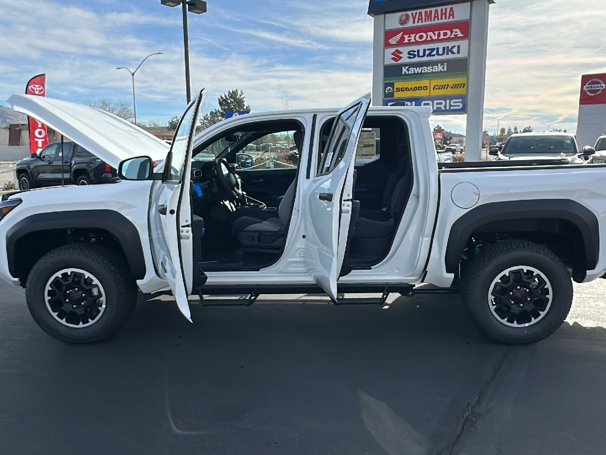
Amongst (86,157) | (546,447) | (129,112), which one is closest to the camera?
(546,447)

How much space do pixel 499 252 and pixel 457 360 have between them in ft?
2.91

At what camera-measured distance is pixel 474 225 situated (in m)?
3.70

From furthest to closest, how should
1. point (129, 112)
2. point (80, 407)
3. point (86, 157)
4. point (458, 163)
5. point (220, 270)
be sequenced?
point (129, 112) > point (86, 157) > point (458, 163) > point (220, 270) > point (80, 407)

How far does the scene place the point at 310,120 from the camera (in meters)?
4.09

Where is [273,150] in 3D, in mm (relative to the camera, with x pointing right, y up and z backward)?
(-307, 807, -5329)

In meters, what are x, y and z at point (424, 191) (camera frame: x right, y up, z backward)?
(0.93, 0.27, -3.77)

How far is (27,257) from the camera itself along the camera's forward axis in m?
4.30

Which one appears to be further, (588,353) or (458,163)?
(458,163)

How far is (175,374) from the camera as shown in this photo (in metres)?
3.60

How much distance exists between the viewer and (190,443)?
2.77m

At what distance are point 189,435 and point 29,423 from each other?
0.98 meters

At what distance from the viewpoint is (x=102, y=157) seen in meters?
3.91

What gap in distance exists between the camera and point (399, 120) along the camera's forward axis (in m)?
4.05

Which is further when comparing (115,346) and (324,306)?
(324,306)

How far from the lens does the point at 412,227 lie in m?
3.82

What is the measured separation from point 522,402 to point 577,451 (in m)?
0.52

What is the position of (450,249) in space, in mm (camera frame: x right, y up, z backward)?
(1118, -170, -3754)

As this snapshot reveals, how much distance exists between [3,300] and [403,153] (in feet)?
14.3

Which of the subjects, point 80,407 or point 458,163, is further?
point 458,163

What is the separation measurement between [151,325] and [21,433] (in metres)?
1.72

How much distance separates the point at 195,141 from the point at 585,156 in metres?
11.4

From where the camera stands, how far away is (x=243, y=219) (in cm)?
441
